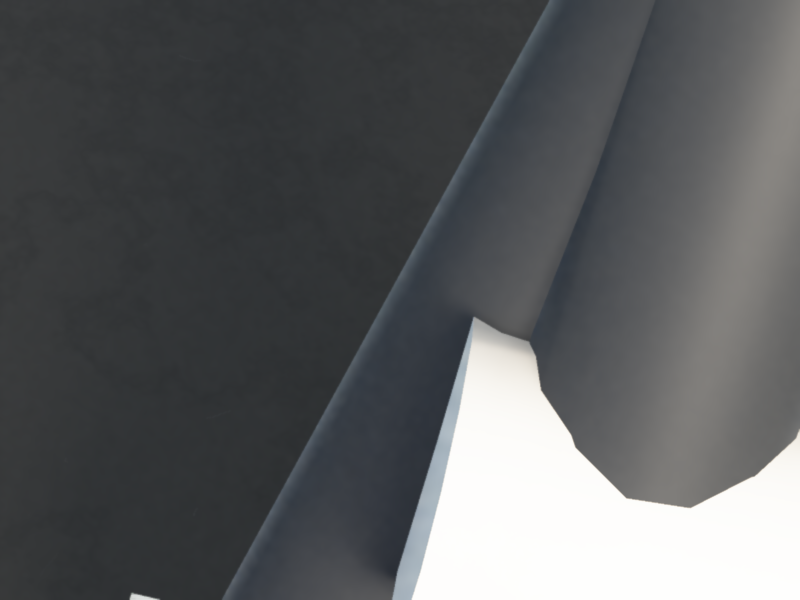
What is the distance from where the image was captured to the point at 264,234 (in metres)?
0.772

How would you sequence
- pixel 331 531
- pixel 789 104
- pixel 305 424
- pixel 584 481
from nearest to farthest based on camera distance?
pixel 789 104, pixel 584 481, pixel 331 531, pixel 305 424

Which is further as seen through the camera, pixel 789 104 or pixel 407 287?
pixel 407 287

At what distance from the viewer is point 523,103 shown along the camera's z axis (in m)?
0.518

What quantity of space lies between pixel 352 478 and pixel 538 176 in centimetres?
7.9

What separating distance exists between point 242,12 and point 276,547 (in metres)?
0.250

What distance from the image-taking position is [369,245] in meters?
0.776

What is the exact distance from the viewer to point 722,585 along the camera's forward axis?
20.50 inches

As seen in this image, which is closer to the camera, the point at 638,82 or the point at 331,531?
the point at 638,82

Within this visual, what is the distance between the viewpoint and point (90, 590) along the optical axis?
70.7cm

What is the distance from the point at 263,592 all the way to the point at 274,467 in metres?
0.138

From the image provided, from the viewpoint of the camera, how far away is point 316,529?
57.9cm

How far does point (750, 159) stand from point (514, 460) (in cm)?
6.7

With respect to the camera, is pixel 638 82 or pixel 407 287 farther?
pixel 407 287

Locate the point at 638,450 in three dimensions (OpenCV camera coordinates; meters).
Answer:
(0.039, 0.024, 0.515)

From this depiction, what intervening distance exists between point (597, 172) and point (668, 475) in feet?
0.169

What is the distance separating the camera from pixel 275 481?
73.2 cm

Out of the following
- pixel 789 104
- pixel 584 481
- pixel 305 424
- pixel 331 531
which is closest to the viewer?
pixel 789 104

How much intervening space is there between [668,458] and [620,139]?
0.054 metres

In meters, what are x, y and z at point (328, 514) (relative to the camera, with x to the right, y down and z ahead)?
(-0.013, 0.039, 0.575)

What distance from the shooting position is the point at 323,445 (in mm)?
577

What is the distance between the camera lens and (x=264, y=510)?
28.64 inches

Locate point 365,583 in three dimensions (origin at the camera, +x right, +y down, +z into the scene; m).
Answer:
(-0.006, 0.052, 0.576)
